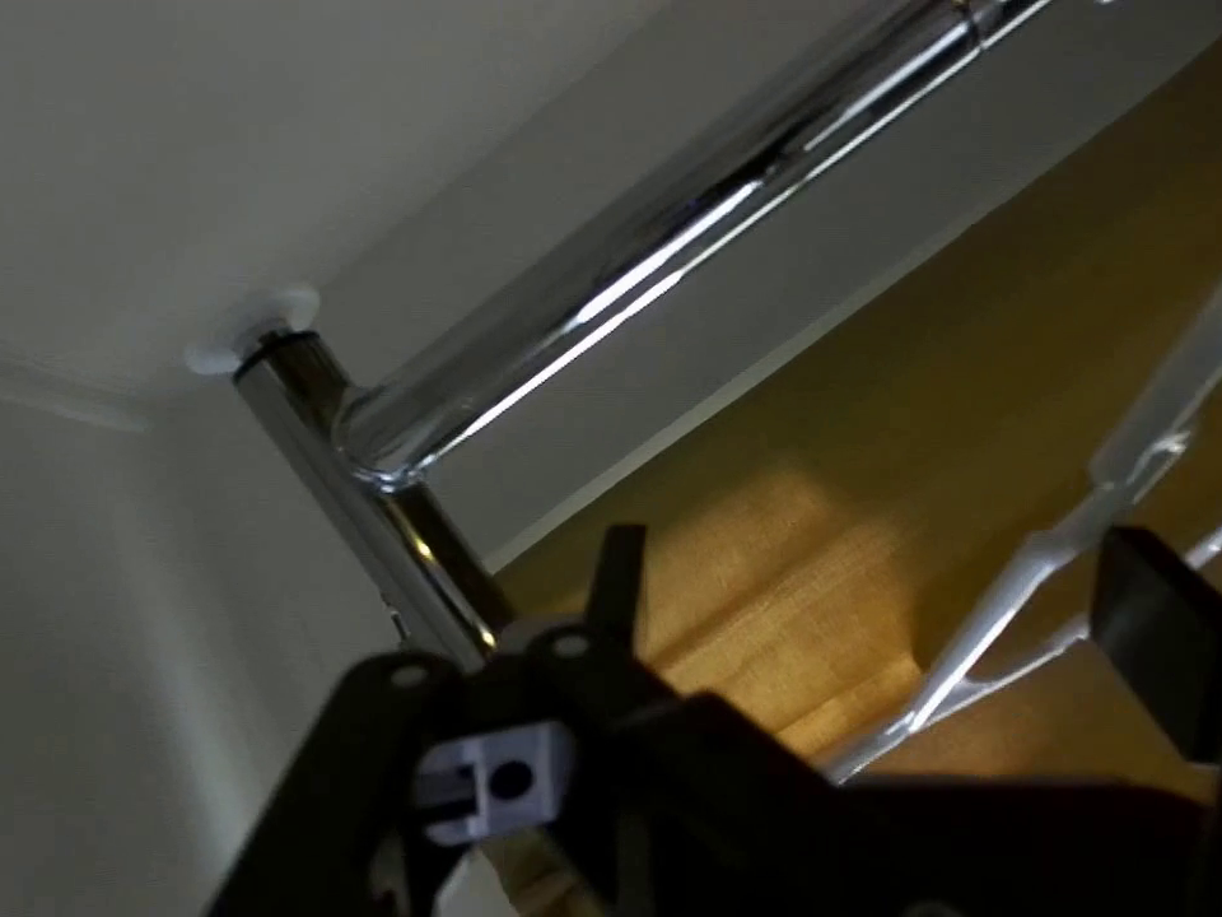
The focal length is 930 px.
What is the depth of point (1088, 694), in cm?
118.3
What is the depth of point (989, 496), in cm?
124.0
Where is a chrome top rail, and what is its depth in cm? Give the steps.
Pixel: (728, 180)
Edge pixels: (656, 176), (715, 254)
Span in pixels = √((715 − 656)² + (254 − 176)²) = 98 px
Real span ≈ 2.1 cm
Depth = focal length × real span ÷ span in pixels = 930 × 2.1 ÷ 98 = 19.9 cm
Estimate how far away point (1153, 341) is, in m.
1.203
